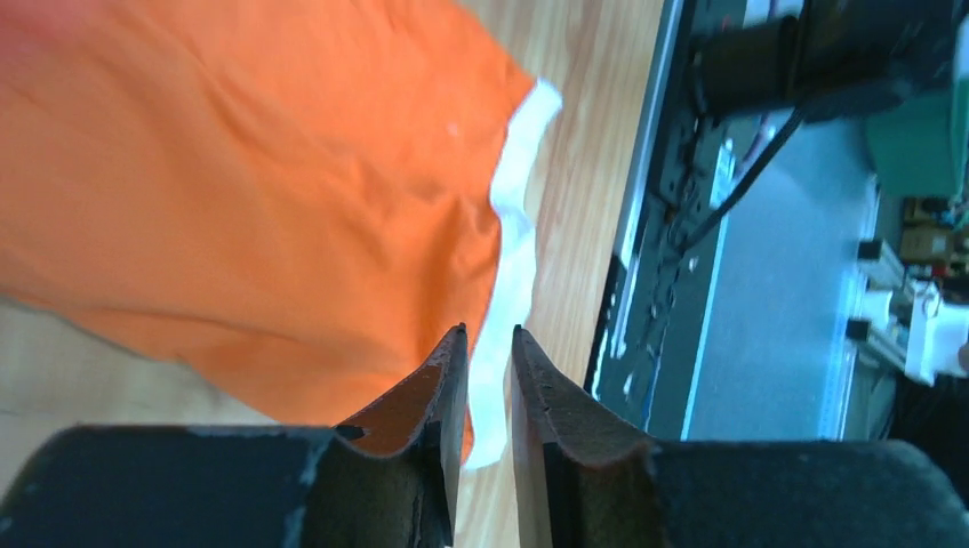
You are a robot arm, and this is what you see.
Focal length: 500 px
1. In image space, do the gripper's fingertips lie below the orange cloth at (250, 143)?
Yep.
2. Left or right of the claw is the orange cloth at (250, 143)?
Left, as far as I can tell.
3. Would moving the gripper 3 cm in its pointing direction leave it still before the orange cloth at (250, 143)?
Yep.
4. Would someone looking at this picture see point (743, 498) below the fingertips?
Yep.
